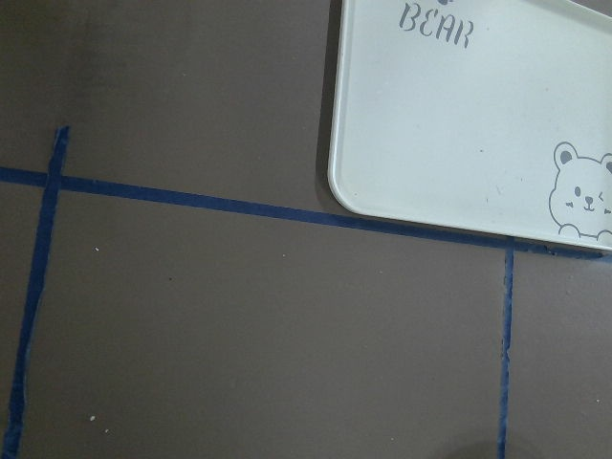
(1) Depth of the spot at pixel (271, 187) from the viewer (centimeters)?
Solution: 35.7 centimeters.
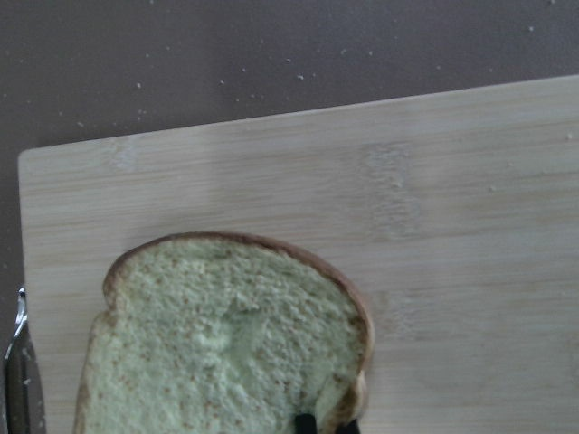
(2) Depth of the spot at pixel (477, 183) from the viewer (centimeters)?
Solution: 16.2 centimeters.
